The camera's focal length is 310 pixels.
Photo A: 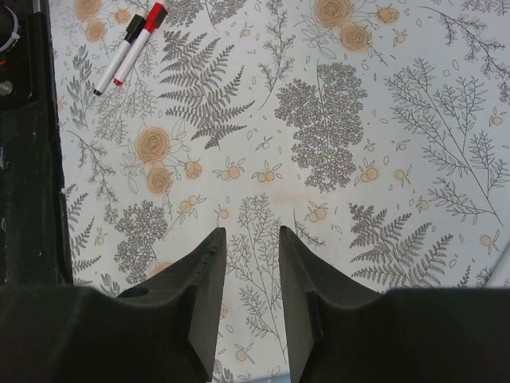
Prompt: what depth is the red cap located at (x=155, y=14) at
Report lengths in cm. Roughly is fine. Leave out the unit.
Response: 35

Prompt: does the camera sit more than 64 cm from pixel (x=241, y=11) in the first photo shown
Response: No.

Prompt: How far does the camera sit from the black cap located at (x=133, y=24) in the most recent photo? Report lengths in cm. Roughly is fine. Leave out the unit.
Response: 36

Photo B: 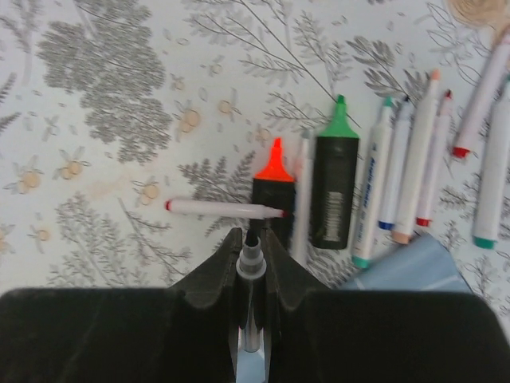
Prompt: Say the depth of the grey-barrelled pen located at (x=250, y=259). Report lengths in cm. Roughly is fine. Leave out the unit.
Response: 10

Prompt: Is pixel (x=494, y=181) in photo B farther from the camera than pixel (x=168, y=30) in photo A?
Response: No.

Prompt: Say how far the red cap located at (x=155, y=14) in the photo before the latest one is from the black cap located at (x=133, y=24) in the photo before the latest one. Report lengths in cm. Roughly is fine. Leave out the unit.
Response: 3

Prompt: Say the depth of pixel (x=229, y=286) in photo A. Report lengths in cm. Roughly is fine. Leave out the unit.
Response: 30

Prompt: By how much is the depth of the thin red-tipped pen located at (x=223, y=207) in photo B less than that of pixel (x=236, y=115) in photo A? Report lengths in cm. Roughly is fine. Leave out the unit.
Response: 12

